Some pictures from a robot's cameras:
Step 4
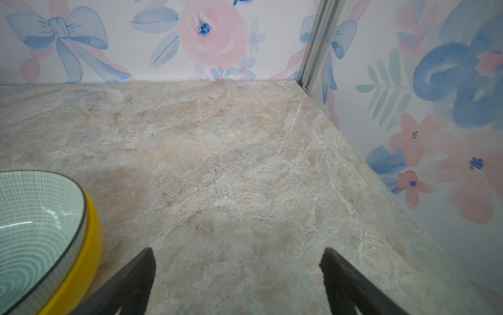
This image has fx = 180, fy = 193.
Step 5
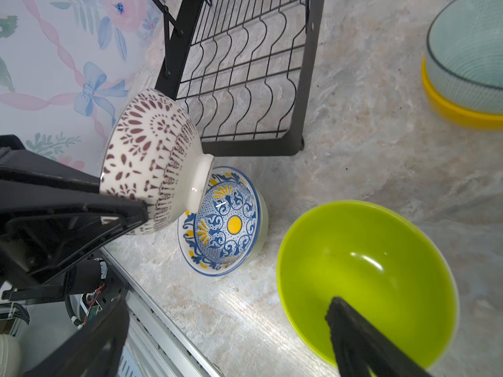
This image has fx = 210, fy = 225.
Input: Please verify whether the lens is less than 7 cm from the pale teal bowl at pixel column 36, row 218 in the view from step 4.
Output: nope
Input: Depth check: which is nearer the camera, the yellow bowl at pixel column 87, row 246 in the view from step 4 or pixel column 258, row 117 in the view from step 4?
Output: The closer one is the yellow bowl at pixel column 87, row 246 in the view from step 4.
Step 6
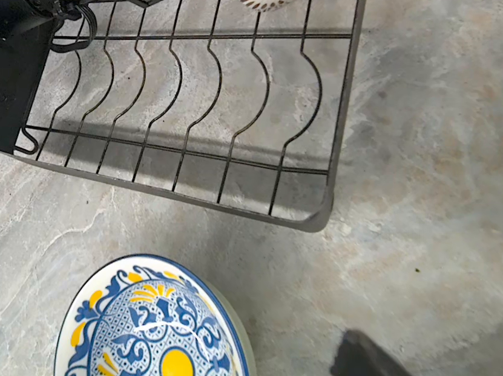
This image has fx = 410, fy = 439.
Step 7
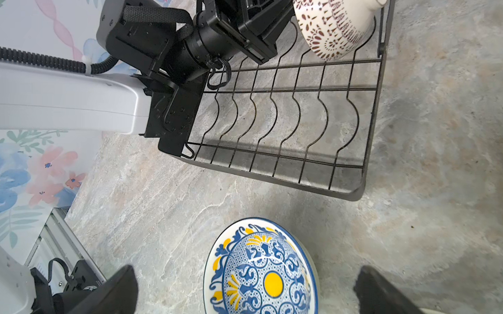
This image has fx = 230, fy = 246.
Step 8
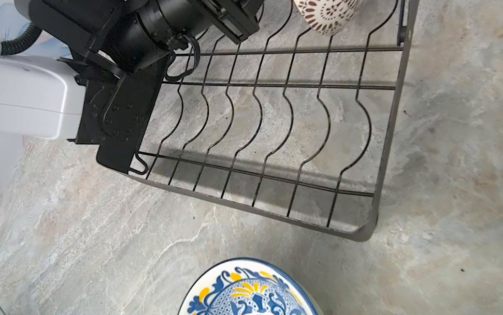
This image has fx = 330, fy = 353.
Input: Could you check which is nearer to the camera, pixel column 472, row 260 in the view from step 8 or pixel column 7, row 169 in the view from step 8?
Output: Looks like pixel column 472, row 260 in the view from step 8.
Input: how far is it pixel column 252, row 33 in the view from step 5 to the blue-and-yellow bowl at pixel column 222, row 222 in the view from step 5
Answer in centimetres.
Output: I get 34.5 cm.
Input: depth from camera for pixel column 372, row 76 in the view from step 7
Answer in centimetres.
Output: It's about 30.1 cm away.
